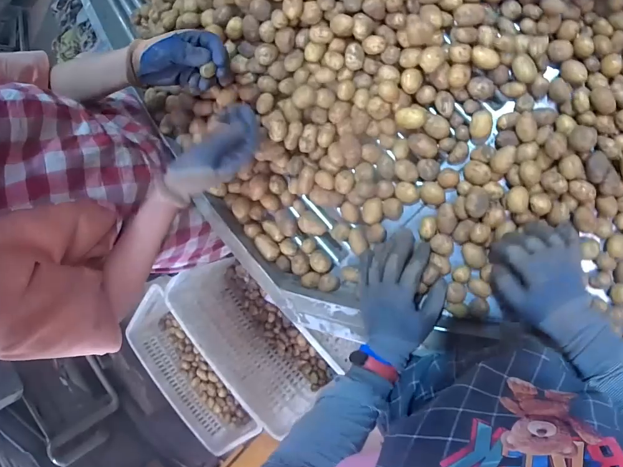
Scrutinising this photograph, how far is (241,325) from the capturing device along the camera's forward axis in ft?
4.07

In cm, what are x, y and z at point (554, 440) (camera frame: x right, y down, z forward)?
(16.4, 15.8, 20.9)

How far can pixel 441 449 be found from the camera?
23.5 centimetres

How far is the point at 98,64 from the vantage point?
45.4cm

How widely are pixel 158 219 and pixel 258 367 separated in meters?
0.81

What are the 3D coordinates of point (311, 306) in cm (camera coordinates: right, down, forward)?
(-0.2, 10.8, 56.4)

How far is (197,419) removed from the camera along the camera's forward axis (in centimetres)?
121.6

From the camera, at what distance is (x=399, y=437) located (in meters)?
0.26

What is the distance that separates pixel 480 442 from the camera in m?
0.23

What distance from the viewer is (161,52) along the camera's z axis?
44.2 cm

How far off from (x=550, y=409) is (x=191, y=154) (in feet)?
1.52

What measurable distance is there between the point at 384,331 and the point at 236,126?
1.030ft

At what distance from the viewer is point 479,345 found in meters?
0.43

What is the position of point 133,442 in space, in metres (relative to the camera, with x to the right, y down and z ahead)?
(-1.326, 1.385, 2.149)

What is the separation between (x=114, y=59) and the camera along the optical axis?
44.9 cm

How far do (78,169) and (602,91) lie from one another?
2.152ft
